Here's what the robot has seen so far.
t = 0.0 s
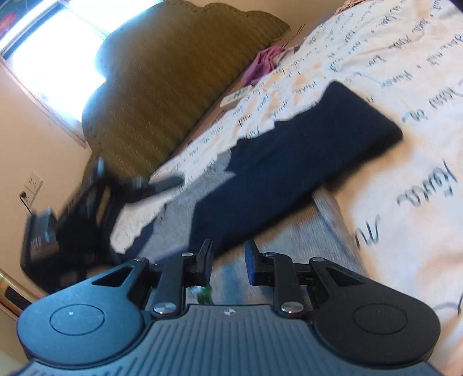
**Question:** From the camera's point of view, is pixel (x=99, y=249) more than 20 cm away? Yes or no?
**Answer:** no

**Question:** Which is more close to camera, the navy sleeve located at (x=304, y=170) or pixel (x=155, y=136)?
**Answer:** I'd say the navy sleeve located at (x=304, y=170).

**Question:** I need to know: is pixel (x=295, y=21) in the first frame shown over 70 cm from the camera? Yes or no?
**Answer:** yes

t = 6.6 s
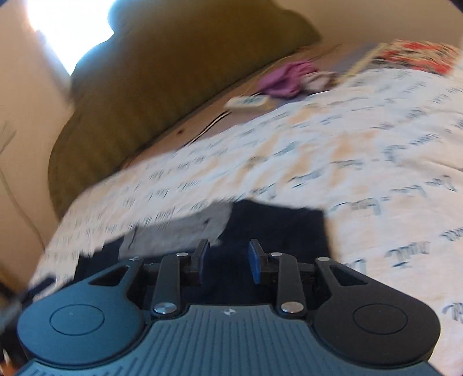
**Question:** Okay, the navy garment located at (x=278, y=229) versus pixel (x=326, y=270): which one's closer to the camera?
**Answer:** Should be pixel (x=326, y=270).

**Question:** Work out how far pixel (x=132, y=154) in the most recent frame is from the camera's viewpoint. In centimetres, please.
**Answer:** Somewhere near 88.5 cm.

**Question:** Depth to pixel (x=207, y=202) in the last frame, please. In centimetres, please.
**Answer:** Roughly 31.3 cm.

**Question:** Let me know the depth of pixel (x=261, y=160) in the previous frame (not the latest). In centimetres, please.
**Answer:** Around 23.2 cm.

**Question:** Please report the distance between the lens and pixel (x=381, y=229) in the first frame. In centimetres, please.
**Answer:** It's roughly 10.0 cm from the lens.

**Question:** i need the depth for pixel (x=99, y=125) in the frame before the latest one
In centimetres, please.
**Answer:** Pixel (x=99, y=125) in the frame before the latest one sits about 87.2 cm away.

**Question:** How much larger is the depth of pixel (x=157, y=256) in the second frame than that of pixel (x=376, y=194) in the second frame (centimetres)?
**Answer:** About 8.3 cm.

